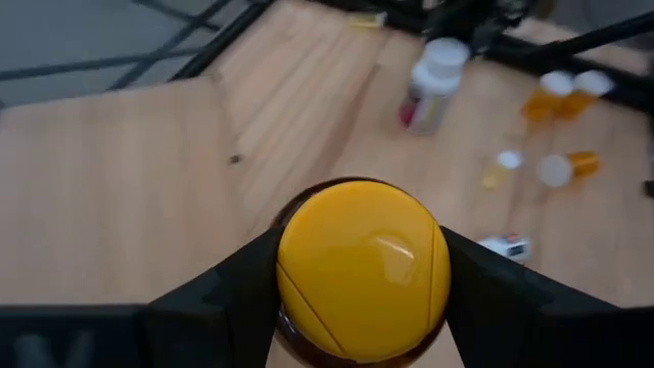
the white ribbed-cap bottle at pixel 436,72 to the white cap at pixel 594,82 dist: 29.6 cm.
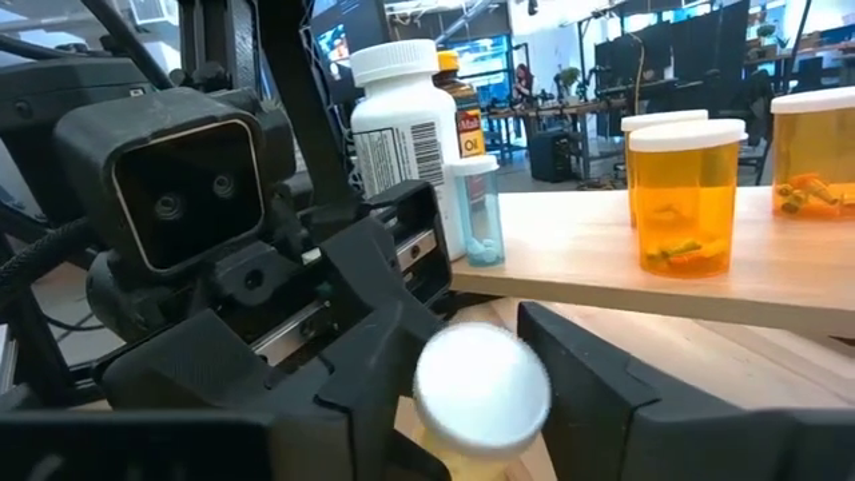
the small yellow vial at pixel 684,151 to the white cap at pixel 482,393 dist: 15.4 cm.
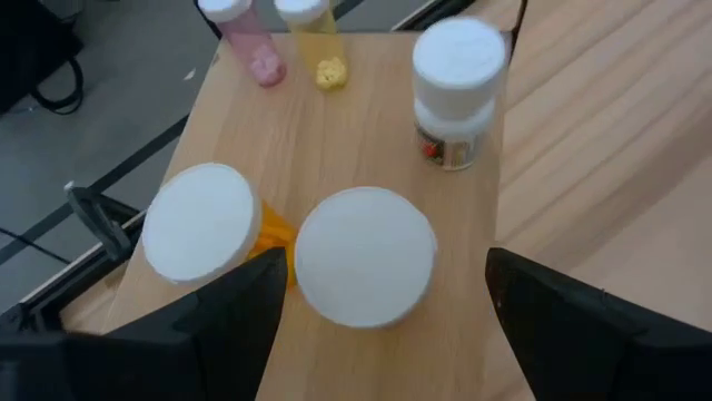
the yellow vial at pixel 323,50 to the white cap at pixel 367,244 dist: 13.5 cm.
